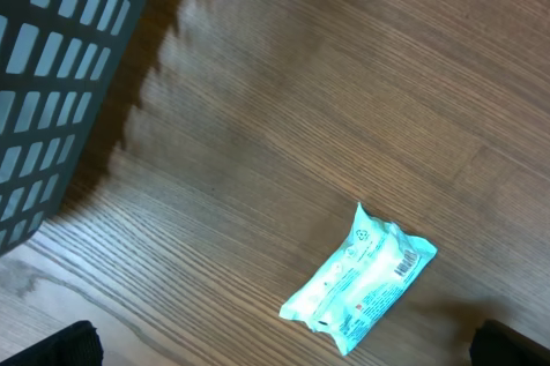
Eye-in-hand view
the packet at pixel <373, 267> depth estimate:
32.2 cm
end effector lateral offset to the packet at pixel <373, 267>:
7.4 cm to the right
